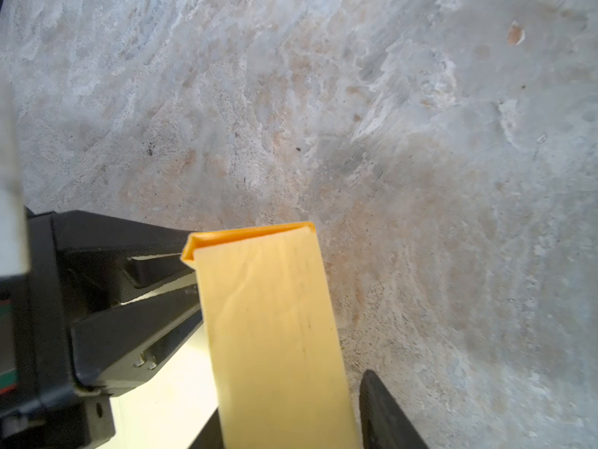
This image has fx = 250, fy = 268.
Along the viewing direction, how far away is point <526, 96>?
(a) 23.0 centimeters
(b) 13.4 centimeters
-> b
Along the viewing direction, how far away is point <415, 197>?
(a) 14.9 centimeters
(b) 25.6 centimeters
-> a
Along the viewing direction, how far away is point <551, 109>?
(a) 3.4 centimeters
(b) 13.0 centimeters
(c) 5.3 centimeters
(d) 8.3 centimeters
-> b
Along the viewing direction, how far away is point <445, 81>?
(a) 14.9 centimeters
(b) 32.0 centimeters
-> a
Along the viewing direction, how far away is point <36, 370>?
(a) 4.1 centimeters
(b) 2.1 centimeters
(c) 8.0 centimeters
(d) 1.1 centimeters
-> c
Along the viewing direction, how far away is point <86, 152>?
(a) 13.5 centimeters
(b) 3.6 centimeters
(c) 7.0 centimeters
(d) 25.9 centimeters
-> d
